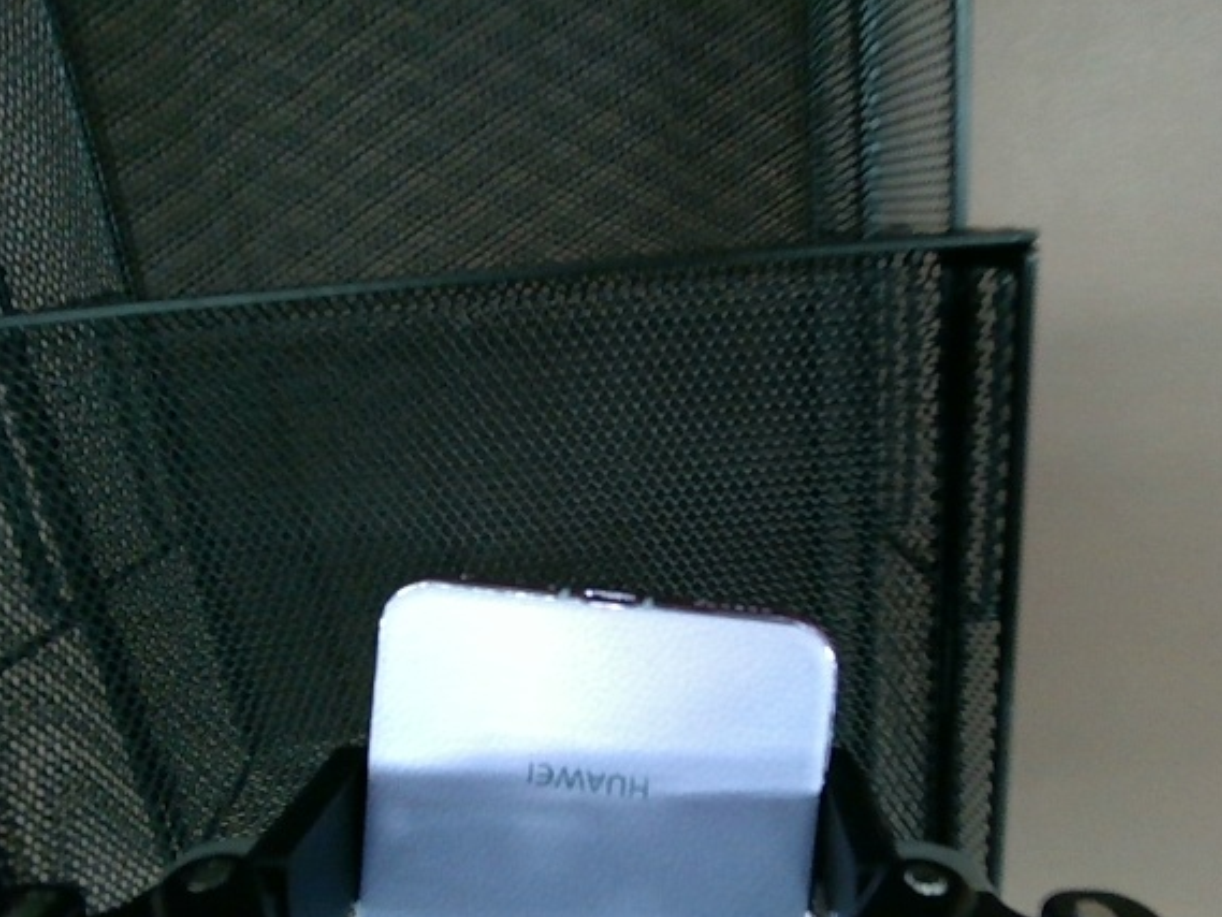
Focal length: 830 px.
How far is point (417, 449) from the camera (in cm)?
30.4
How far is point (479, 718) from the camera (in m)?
0.133
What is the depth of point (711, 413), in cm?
30.9
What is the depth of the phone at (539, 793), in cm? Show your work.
Actual size ~ 7.2 cm
Opposite edges: (368, 780), (814, 814)
Apparent size = sqrt((814 - 368)**2 + (814 - 780)**2) = 447 px
Distance from the camera = focal length * actual size / apparent size = 830 * 7.2 / 447 = 13.4 cm
